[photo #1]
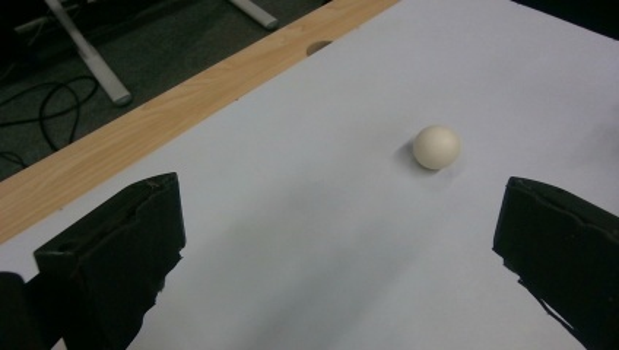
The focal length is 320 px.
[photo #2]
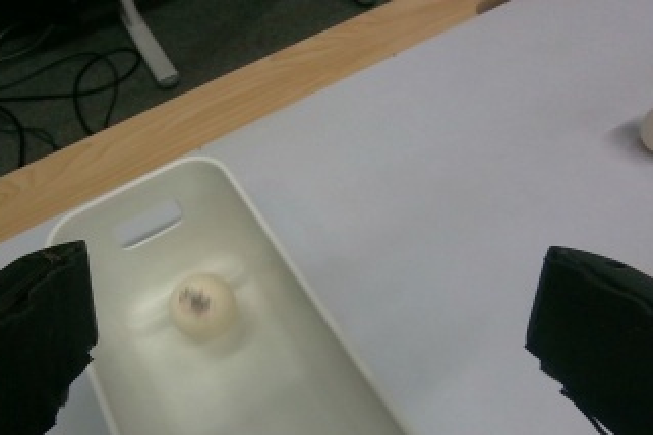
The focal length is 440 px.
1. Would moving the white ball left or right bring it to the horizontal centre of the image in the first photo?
Left.
